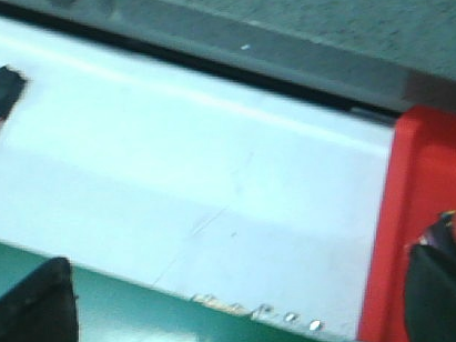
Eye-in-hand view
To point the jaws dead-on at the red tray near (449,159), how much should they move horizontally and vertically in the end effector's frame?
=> Right: 0.149 m, then down: 0.078 m
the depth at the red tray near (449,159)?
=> 0.394 m
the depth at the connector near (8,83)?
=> 0.405 m
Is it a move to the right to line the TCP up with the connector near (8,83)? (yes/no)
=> No
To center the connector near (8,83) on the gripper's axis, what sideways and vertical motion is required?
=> Left: 0.172 m, then down: 0.030 m
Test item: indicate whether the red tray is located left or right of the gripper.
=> Right
